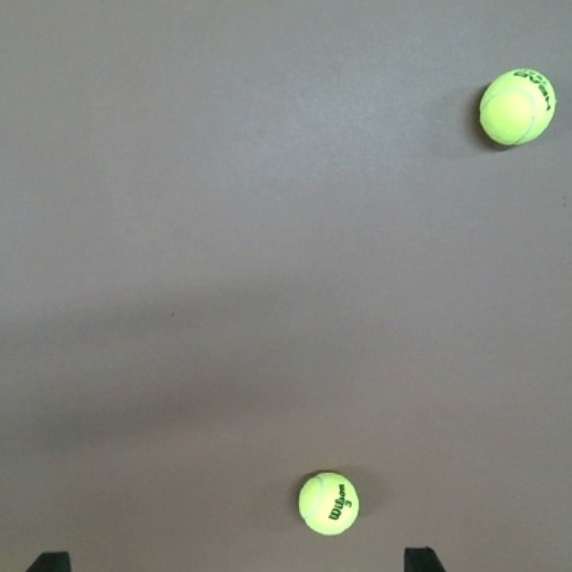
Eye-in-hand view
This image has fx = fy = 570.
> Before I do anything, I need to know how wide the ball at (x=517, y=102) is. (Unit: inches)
2.6 inches
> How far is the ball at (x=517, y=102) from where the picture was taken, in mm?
510 millimetres, roughly.
